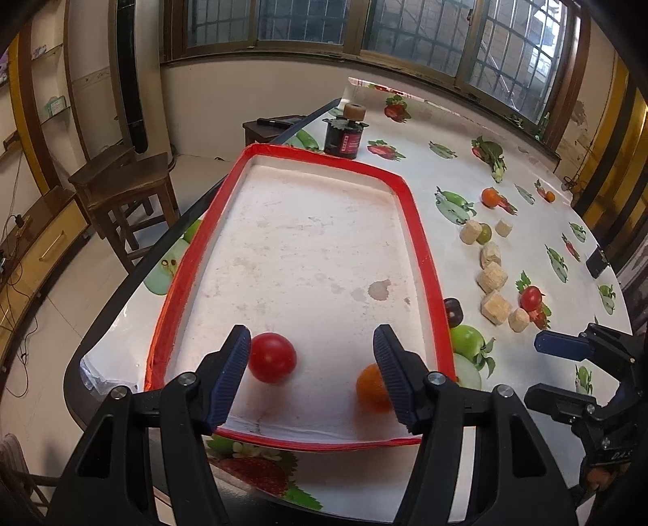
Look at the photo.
What's the camera depth reading for the red-rimmed tray @ (421, 251)?
[1] 41 centimetres
[2] 23 centimetres
-> [2] 23 centimetres
Could you tell me how far apart the red-rimmed tray @ (421, 251) and the spot at pixel (428, 324) really are?
[1] 36 centimetres
[2] 8 centimetres
[3] 17 centimetres
[4] 3 centimetres
-> [2] 8 centimetres
please estimate depth for the spot at pixel (158, 145)
[1] 18 centimetres
[2] 35 centimetres
[3] 72 centimetres
[4] 145 centimetres
-> [4] 145 centimetres
